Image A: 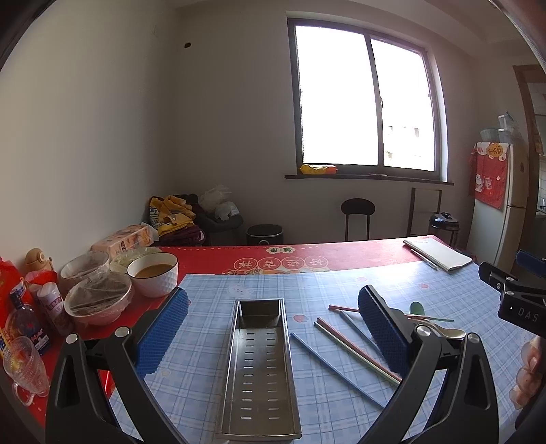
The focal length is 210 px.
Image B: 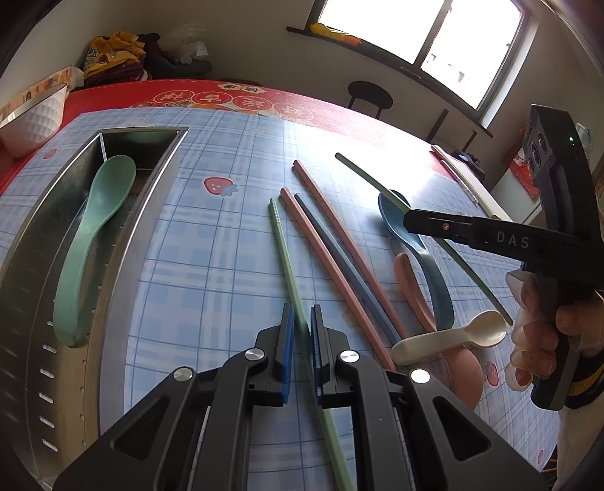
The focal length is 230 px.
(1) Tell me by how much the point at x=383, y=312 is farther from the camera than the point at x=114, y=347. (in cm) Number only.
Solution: 7.6
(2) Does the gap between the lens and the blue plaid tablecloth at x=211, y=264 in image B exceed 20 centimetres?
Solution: no
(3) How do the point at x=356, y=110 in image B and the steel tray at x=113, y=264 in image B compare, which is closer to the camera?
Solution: steel tray at x=113, y=264 in image B
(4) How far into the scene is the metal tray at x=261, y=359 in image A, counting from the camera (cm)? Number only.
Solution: 30.1
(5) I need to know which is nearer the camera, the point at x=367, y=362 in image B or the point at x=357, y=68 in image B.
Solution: point at x=367, y=362 in image B
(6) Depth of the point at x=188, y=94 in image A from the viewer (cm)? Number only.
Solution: 120.2
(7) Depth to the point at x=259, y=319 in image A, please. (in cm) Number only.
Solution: 40.0
